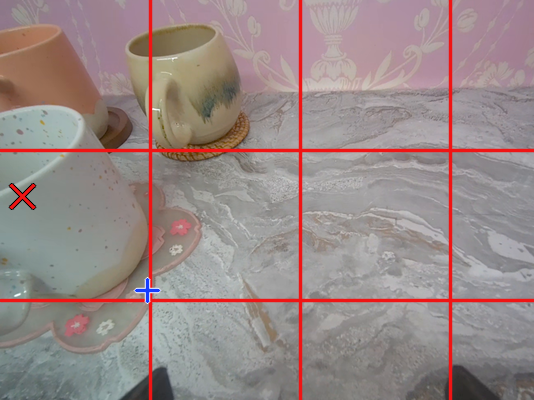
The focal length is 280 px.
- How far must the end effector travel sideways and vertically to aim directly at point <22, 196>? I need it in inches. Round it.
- 5 inches to the left, 2 inches up
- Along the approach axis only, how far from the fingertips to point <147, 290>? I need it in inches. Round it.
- 4 inches
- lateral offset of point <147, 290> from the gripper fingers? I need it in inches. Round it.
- 4 inches to the left
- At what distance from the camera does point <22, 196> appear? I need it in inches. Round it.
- 5 inches
